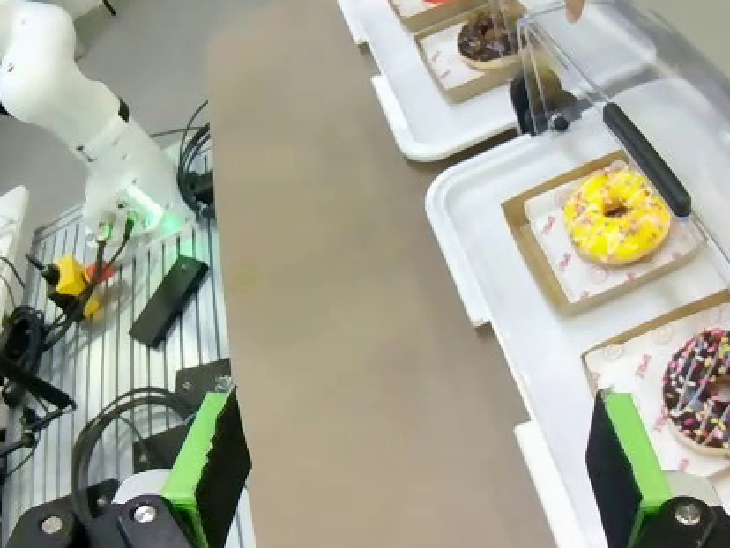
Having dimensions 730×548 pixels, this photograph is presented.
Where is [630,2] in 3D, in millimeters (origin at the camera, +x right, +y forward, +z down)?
(226, 479, -230)

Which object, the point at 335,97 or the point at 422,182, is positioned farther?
the point at 335,97

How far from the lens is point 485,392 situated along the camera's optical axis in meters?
0.515

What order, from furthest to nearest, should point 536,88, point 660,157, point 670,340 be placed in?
point 536,88 → point 670,340 → point 660,157

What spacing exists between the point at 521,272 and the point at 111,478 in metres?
0.594

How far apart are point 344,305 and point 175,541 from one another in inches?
20.69

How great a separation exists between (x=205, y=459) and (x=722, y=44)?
2105 mm

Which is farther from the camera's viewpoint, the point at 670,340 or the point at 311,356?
the point at 311,356

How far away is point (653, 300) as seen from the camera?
492mm

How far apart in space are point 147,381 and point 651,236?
0.685 metres

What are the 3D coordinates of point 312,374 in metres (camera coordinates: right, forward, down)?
(-0.049, 0.591, 0.094)

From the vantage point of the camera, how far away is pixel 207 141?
109.1 cm

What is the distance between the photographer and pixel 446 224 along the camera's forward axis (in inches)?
23.40

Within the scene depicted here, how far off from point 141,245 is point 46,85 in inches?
13.02

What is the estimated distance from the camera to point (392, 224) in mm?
654

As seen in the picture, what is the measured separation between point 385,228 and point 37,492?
644 mm

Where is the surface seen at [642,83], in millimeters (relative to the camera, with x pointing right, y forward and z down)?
(190, 395, -129)

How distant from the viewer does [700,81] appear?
0.397 metres

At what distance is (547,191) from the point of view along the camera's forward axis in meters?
0.586

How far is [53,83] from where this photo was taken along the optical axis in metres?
0.785

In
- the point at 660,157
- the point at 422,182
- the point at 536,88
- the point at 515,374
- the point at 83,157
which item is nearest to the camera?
the point at 660,157

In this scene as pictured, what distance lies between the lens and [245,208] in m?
0.762

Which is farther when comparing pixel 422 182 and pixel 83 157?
pixel 83 157
